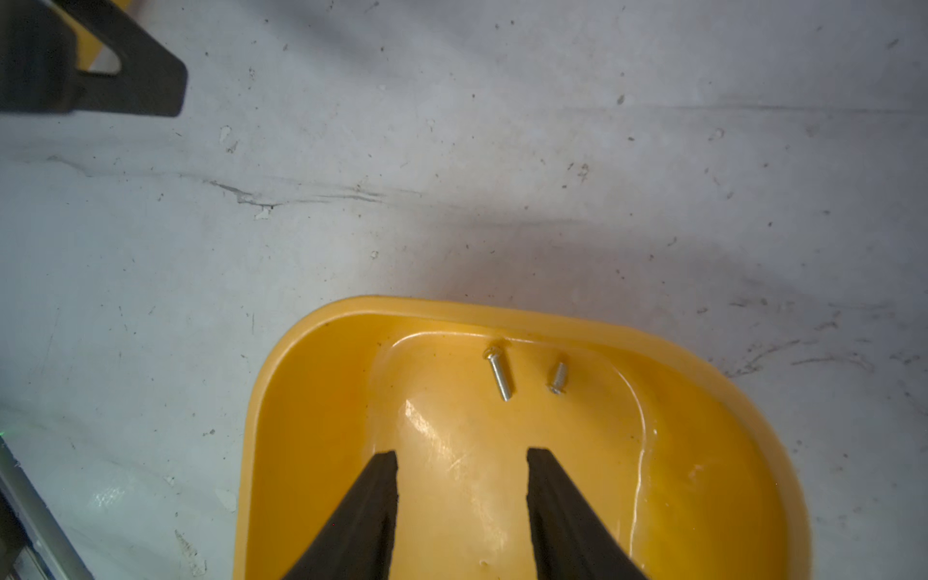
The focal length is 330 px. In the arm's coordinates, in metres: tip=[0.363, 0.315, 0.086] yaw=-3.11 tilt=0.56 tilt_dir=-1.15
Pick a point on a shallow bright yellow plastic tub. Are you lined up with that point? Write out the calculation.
Shallow bright yellow plastic tub: pixel (375, 377)
Going straight down, the gripper lands at: (490, 404)
Offset right in the image ≈ -0.061 m
Offset up in the image ≈ 0.009 m
Image right, in the arm's axes = (cos(yaw), sin(yaw)) = (cos(-3.11), sin(-3.11)) = (-1.000, -0.032)
Image up, in the arm's axes = (-sin(yaw), cos(yaw)) = (0.032, -1.000)
Move = offset right * image right + offset up * image up = -0.061 * (-1.000, -0.032) + 0.009 * (0.032, -1.000) = (0.061, -0.007) m
Target = tip + move = (0.363, 0.315) + (0.061, -0.007) = (0.424, 0.308) m
Distance to move = sqrt(0.061^2 + (-0.007)^2) = 0.061 m
Lined up (within 0.02 m)? 0.061 >= 0.02, so no
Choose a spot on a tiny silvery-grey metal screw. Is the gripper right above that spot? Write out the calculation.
Tiny silvery-grey metal screw: pixel (494, 355)
Going straight down, the gripper lands at: (490, 404)
Offset right in the image ≈ 0.003 m
Offset up in the image ≈ 0.023 m
Image right, in the arm's axes = (cos(yaw), sin(yaw)) = (cos(-3.11), sin(-3.11)) = (-1.000, -0.032)
Image up, in the arm's axes = (-sin(yaw), cos(yaw)) = (0.032, -1.000)
Move = offset right * image right + offset up * image up = 0.003 * (-1.000, -0.032) + 0.023 * (0.032, -1.000) = (-0.002, -0.023) m
Target = tip + move = (0.363, 0.315) + (-0.002, -0.023) = (0.361, 0.292) m
Distance to move = sqrt((-0.002)^2 + (-0.023)^2) = 0.023 m
Lined up (within 0.02 m)? 0.023 >= 0.02, so no
